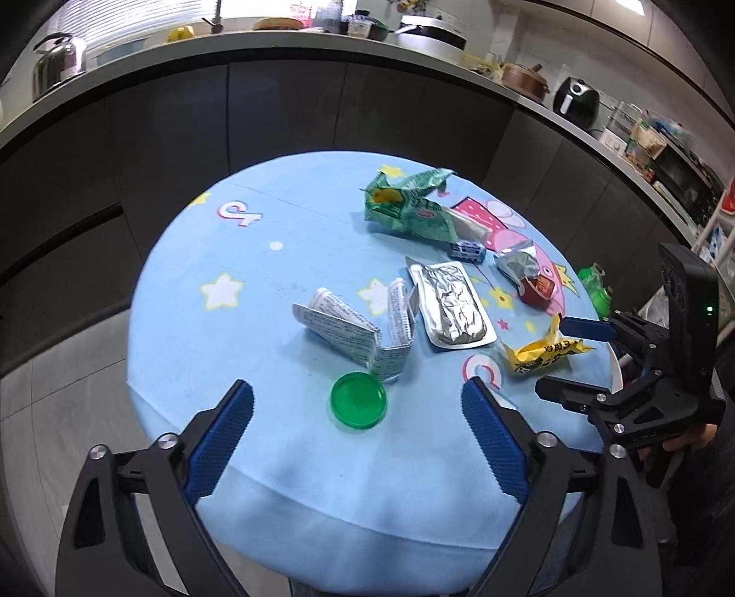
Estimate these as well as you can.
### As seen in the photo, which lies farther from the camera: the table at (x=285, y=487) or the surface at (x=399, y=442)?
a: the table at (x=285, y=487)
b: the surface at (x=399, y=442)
b

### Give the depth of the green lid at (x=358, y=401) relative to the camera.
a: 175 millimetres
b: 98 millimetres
a

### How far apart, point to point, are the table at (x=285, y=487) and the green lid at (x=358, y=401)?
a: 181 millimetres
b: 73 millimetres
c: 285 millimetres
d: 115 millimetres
b

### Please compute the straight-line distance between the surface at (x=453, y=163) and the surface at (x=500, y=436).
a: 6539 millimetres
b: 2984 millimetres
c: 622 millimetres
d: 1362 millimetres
d

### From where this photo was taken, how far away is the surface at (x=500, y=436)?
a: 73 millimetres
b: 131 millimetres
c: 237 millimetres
a

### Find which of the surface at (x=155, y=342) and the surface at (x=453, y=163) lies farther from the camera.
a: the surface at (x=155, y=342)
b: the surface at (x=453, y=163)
b

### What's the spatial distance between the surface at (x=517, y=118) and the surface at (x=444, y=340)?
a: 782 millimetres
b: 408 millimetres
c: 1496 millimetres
c

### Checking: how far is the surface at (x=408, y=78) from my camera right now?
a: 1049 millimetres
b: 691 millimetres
b

